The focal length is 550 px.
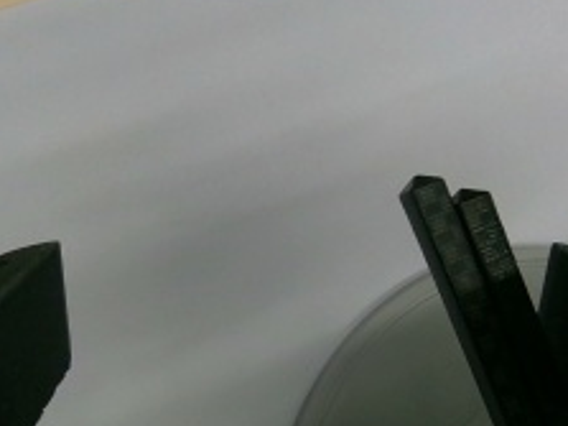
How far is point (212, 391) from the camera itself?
5.92 inches

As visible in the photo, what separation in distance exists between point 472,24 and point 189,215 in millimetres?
107

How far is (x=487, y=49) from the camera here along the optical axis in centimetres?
17.8

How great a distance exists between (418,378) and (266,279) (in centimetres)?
5.1

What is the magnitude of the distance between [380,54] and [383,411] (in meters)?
0.105

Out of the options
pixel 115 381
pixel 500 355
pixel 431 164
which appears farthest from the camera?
pixel 431 164

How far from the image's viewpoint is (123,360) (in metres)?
0.148

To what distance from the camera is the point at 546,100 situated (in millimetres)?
179

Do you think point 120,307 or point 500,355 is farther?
point 120,307

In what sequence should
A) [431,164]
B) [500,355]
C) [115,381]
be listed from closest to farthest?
[500,355], [115,381], [431,164]

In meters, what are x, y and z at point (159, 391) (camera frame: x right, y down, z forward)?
(-0.034, 0.049, 0.148)

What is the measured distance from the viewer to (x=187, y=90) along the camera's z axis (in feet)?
0.528

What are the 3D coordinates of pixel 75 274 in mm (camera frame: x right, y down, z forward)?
(-58, 17, 149)

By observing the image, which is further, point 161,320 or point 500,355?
point 161,320

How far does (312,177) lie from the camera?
0.163 meters

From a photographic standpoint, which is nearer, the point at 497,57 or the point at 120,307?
the point at 120,307

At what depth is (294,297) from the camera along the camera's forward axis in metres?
0.158

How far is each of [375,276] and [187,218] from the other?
57mm

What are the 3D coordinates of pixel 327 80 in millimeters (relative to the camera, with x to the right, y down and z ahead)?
(13, -40, 168)

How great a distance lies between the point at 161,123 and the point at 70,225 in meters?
0.039

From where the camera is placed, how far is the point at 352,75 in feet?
0.557

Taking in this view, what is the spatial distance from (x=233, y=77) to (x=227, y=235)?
4.7 centimetres

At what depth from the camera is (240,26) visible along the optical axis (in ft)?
0.546
